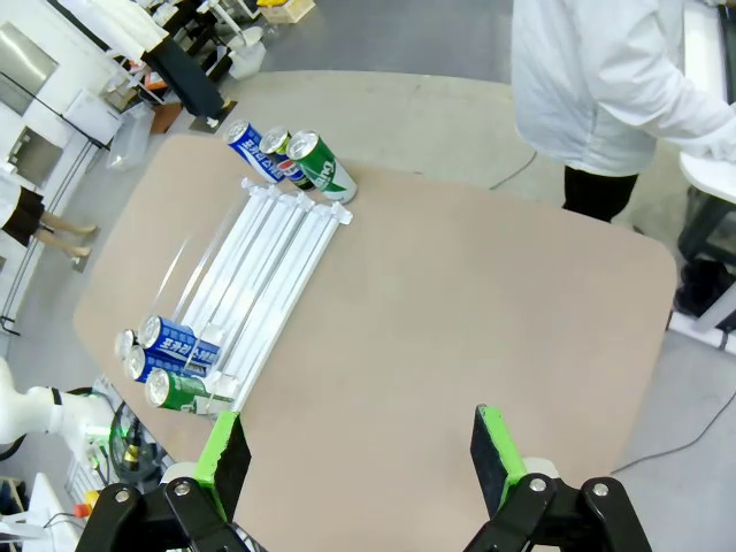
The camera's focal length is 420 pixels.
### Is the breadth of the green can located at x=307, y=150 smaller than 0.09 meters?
yep

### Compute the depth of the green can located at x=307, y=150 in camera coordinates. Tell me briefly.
Roughly 0.547 meters.

